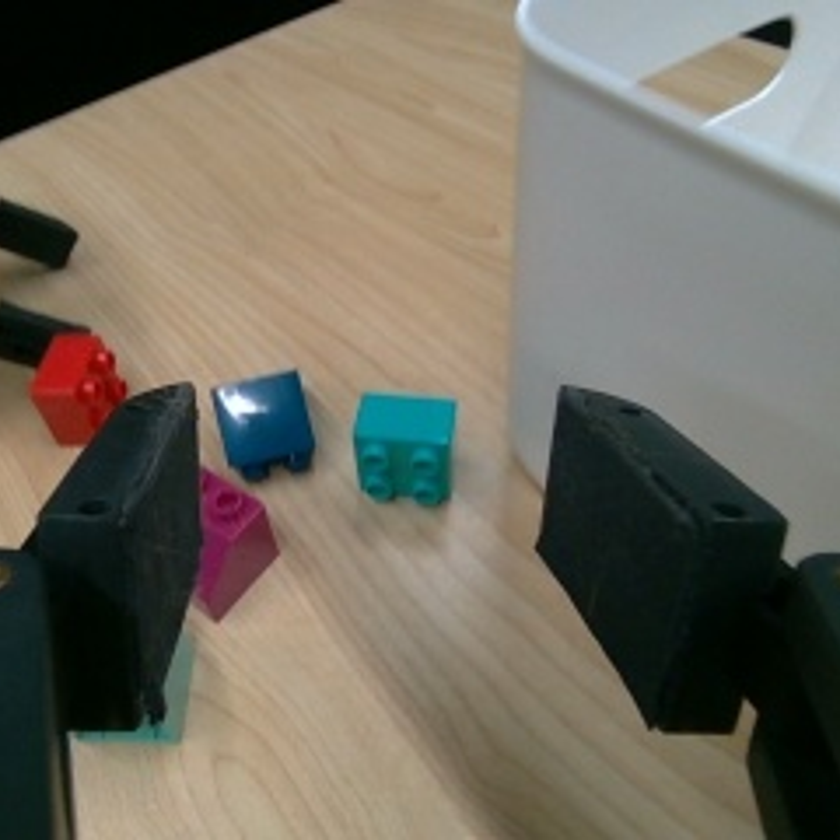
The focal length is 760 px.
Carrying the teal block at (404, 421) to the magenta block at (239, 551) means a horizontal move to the left in the frame.
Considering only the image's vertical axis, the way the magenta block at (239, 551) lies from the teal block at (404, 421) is down.
